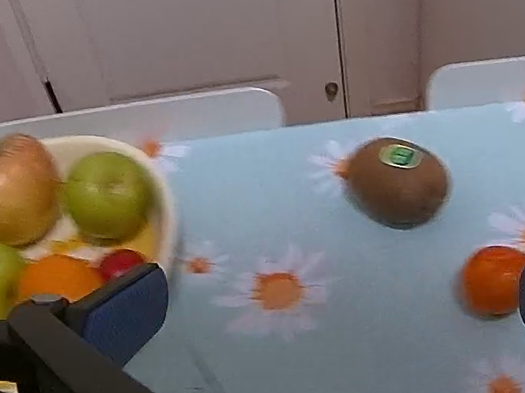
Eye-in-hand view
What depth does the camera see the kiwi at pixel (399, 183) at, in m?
0.321 m.
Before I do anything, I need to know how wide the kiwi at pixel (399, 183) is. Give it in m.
0.061 m.
